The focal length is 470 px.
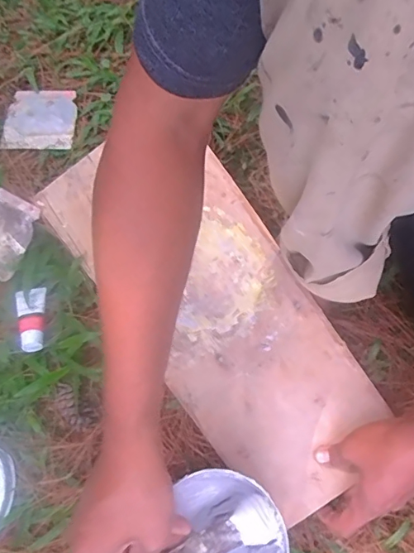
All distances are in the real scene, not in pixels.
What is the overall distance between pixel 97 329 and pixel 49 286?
0.294 feet

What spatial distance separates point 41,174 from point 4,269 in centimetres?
16.3

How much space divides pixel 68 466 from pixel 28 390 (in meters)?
0.094

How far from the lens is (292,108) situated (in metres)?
0.242

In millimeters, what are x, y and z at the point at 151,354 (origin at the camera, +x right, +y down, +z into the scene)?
(-42, 59, 355)

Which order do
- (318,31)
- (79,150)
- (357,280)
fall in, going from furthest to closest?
(79,150) > (357,280) > (318,31)

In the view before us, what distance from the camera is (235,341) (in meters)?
0.528

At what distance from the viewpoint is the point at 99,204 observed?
1.108 ft

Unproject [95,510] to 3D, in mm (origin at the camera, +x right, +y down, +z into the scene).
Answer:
(-83, 174, 348)

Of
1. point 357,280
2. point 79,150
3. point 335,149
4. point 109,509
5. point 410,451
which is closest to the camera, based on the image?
point 335,149

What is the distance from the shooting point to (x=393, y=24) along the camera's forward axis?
0.588 feet

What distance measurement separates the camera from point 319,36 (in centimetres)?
19.7

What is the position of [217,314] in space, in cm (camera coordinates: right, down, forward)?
(1.2, 4.4, 53.6)

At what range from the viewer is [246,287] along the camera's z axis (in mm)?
534

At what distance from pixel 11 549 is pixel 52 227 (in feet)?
1.174

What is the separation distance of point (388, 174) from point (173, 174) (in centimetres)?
14.7

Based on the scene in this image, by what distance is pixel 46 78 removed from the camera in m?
0.741

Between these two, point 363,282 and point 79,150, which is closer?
point 363,282

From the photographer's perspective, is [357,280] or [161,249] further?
[357,280]

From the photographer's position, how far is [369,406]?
492 mm

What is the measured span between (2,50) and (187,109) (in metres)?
0.616

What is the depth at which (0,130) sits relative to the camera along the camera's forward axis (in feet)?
2.270

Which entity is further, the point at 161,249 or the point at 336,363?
the point at 336,363
